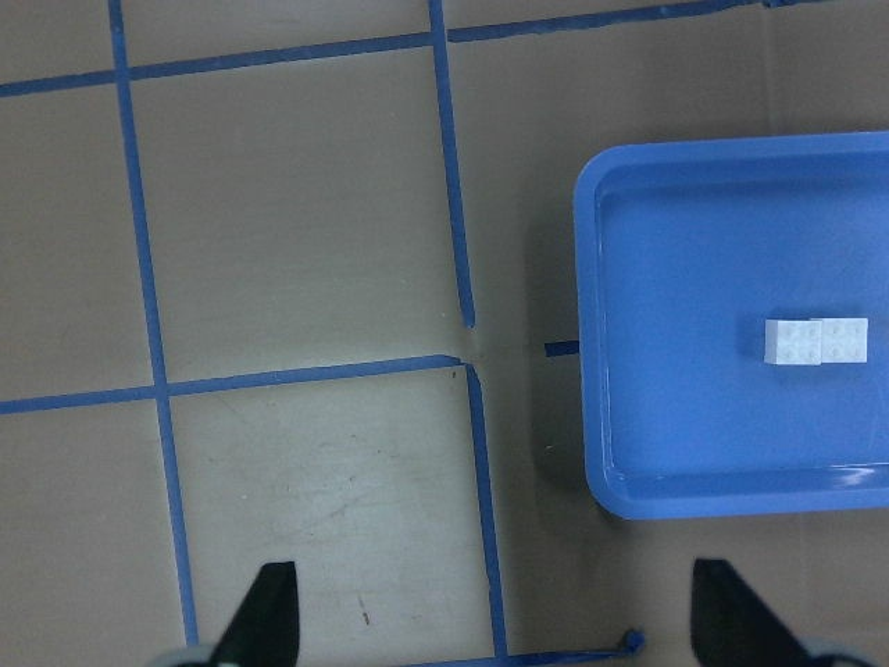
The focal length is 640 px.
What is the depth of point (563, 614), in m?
0.50
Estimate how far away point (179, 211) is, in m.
0.49
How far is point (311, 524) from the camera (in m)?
0.50
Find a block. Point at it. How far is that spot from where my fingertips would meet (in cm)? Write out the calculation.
Where the fingertips would meet: at (497, 566), depth ≈ 16.0 cm
Block: at (792, 339), depth ≈ 46.4 cm
Ahead = object depth - fingertip depth = 46.4 - 16.0 = 30.4 cm
Right of the fingertips ≈ 23.5 cm
Down from the fingertips ≈ -5.3 cm
Distance = sqrt(ahead^2 + right^2 + down^2) = sqrt(30.4^2 + 23.5^2 + (-5.3)^2) = 38.8 cm
